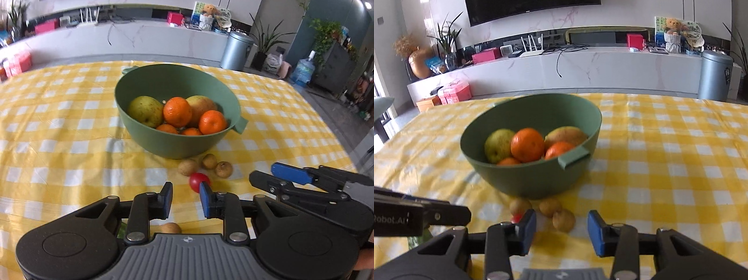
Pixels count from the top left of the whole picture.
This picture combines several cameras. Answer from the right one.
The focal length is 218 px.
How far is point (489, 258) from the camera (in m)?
0.066
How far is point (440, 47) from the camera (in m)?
1.836
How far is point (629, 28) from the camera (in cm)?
149.5
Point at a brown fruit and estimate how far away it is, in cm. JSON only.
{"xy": [563, 220], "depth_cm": 22.6}
